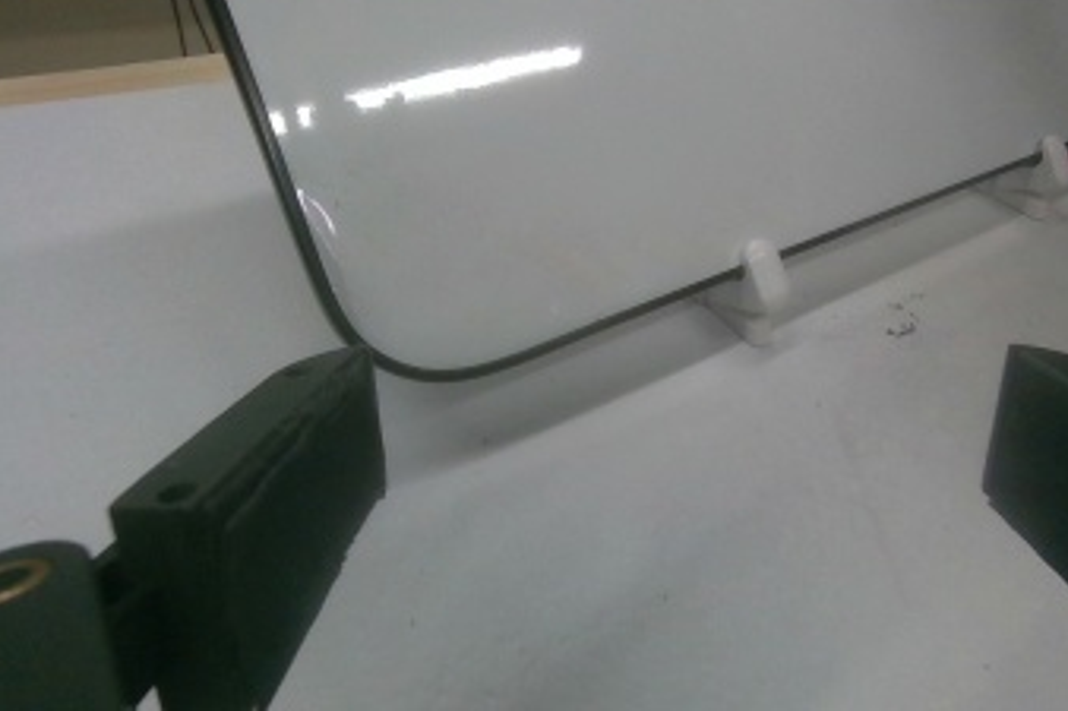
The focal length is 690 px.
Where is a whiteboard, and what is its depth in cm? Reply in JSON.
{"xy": [554, 118], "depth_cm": 18.8}
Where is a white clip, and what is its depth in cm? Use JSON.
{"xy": [744, 301], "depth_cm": 22.3}
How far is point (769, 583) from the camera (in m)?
0.170
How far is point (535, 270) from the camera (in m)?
0.186
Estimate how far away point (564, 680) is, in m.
0.150
